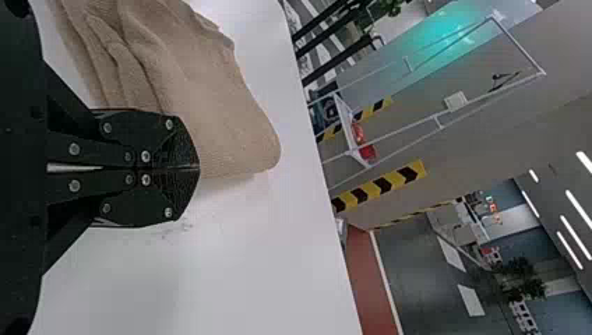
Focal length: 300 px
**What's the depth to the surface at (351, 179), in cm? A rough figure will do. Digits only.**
231

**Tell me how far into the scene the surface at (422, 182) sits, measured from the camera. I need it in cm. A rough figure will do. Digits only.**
217

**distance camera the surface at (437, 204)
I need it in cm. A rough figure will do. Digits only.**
259

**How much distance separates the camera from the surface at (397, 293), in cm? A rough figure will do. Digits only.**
294

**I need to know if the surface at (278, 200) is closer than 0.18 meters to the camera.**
No

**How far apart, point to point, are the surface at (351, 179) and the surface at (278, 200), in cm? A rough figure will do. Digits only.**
195

